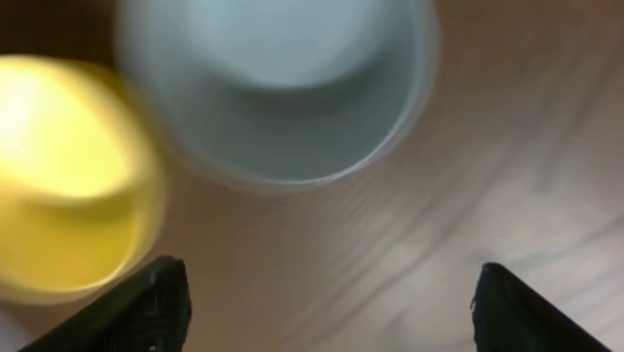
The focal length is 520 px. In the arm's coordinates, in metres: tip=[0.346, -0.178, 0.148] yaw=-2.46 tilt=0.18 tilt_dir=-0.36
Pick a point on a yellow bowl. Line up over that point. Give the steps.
Yellow bowl: at (29, 178)
Spot straight below the gripper: (356, 101)
Offset right in the image ≈ -0.174 m
Offset up in the image ≈ -0.048 m
Image right, in the arm's axes = (cos(yaw), sin(yaw)) = (cos(-2.46), sin(-2.46)) = (-0.777, -0.630)
Image up, in the arm's axes = (-sin(yaw), cos(yaw)) = (0.630, -0.777)
Move = offset right × image right + offset up × image up = -0.174 × (-0.777, -0.630) + (-0.048) × (0.630, -0.777) = (0.105, 0.147) m
New position = tip + move = (0.346, -0.178) + (0.105, 0.147) = (0.451, -0.031) m
Distance to move = √(0.105² + 0.147²) = 0.181 m
Lined up before the move (within 0.02 m)? 0.181 ≥ 0.02, so no
